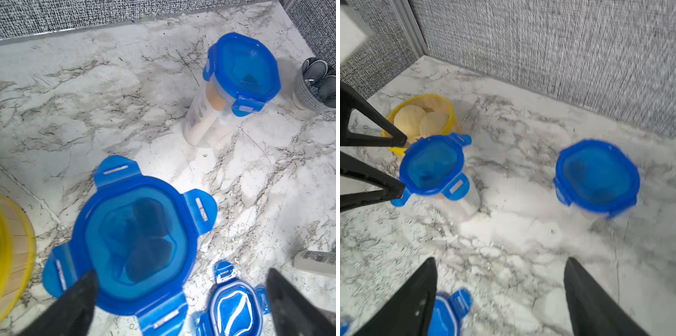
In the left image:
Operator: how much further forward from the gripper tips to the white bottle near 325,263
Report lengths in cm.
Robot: 12.3 centimeters
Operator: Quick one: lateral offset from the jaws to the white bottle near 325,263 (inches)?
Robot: right: 8.4 inches
